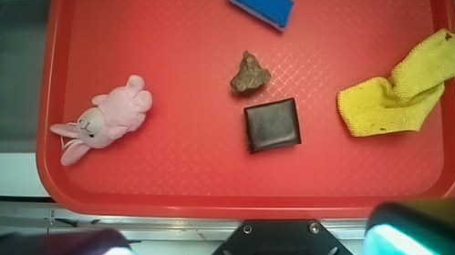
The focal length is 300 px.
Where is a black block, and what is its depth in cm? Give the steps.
Location: (272, 124)
Edge pixels: (246, 130), (297, 121)
Span in pixels = sqrt((297 - 246)^2 + (130 - 121)^2) = 52 px
Real span: about 5.0 cm
Distance = focal length * real span / span in pixels = 300 * 5.0 / 52 = 28.8 cm
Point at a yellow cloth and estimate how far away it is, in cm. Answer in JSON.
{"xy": [402, 91], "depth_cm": 29.6}
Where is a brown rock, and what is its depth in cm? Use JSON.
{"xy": [250, 74], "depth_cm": 29.5}
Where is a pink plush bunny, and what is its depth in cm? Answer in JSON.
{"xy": [106, 117], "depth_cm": 28.0}
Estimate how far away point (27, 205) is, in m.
0.30
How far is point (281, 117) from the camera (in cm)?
28.8
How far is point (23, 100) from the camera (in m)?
0.31
